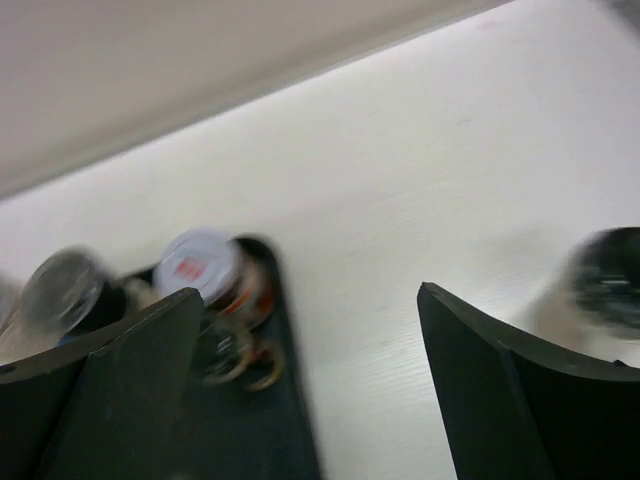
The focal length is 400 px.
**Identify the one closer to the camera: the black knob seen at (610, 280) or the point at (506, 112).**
black knob seen at (610, 280)

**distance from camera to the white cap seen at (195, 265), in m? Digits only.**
0.288

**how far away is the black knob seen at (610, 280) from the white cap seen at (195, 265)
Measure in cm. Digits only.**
25.7

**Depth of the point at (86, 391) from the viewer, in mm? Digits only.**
77

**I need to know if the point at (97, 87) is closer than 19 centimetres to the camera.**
No.

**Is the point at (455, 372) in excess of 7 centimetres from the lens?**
Yes.

